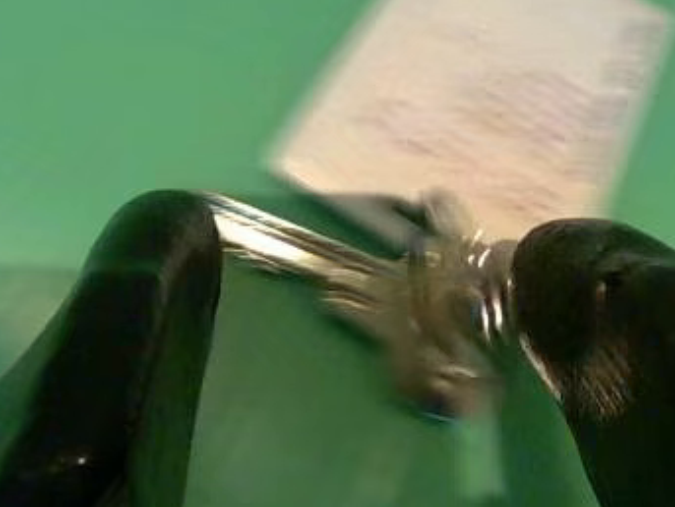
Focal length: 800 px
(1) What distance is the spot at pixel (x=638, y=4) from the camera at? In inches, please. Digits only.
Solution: 6.2
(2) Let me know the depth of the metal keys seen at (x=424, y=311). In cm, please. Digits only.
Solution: 11.6
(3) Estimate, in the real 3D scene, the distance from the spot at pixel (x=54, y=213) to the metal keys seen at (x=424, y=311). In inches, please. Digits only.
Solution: 2.1
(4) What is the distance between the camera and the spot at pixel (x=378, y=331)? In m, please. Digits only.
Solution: 0.117
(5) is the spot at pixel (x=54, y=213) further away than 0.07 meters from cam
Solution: Yes.
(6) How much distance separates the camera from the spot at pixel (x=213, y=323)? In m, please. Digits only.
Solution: 0.113
